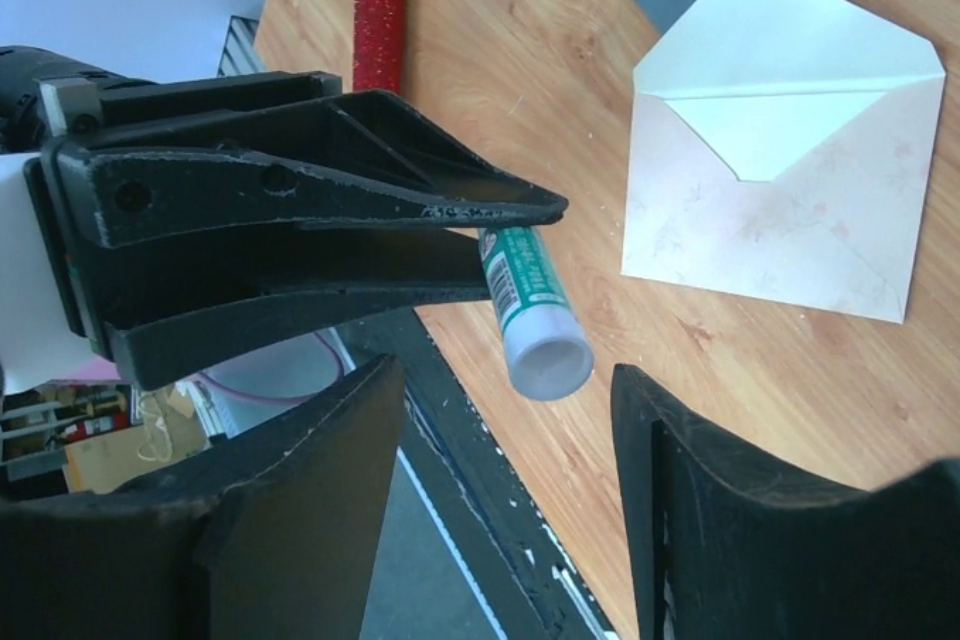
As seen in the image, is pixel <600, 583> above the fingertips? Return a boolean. False
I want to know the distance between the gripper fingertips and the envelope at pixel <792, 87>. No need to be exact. Approx. 25 centimeters
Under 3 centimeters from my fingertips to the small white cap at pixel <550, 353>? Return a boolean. True
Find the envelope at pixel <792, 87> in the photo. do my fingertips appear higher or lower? Lower
